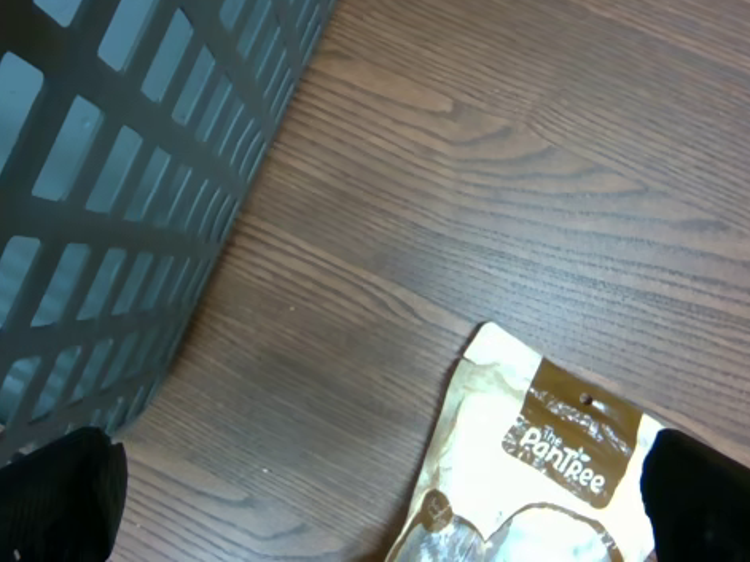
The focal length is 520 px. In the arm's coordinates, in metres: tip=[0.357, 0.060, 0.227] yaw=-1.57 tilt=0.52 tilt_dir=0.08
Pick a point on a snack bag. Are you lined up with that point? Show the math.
Snack bag: at (527, 484)
Spot straight below the gripper: (381, 351)
Gap right in the picture ≈ 0.087 m
Gap up in the picture ≈ -0.075 m
Picture right, in the arm's axes = (cos(yaw), sin(yaw)) = (cos(-1.57), sin(-1.57)) = (0.001, -1.000)
Picture up, in the arm's axes = (-sin(yaw), cos(yaw)) = (1.000, 0.001)
Move = gap right × picture right + gap up × picture up = 0.087 × (0.001, -1.000) + (-0.075) × (1.000, 0.001) = (-0.075, -0.087) m
Goal = tip + move = (0.357, 0.060) + (-0.075, -0.087) = (0.282, -0.027) m
Distance to move = √((-0.075)² + (-0.087)²) = 0.115 m
Lined up (within 0.02 m)? 0.115 ≥ 0.02, so no
